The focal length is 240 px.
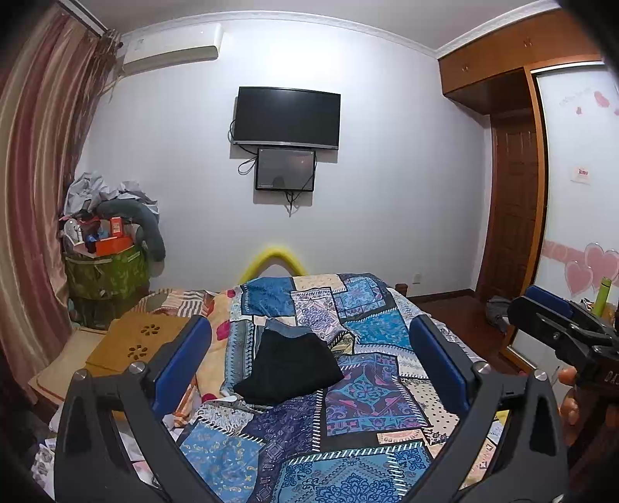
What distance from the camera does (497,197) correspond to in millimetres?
1845

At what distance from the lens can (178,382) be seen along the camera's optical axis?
7.4 cm

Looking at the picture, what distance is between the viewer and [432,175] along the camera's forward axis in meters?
1.825

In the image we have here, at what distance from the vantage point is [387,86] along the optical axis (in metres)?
1.554

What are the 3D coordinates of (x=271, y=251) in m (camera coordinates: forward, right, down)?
(1.698, -0.285, 0.010)

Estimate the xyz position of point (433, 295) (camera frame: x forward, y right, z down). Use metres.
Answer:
(2.149, 1.245, 0.460)

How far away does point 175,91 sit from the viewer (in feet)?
4.131

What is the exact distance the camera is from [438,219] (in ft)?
6.387

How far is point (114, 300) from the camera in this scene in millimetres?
1107

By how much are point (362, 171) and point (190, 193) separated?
1.270 m

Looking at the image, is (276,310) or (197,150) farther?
(197,150)

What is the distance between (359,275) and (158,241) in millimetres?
1357

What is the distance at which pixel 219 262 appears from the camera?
1657 mm

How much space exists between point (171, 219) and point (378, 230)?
1.585 m

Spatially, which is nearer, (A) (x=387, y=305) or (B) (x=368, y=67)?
(A) (x=387, y=305)

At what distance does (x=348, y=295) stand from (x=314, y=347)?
36.7 cm

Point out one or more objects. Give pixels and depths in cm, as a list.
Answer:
- TV (288, 117): 143.5 cm
- patchwork bedspread (360, 391): 45.1 cm
- green basket (106, 271): 105.2 cm
- black pants (288, 366): 55.0 cm

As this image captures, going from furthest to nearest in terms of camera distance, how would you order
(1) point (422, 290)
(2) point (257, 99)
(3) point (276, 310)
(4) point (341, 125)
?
1. (1) point (422, 290)
2. (4) point (341, 125)
3. (2) point (257, 99)
4. (3) point (276, 310)
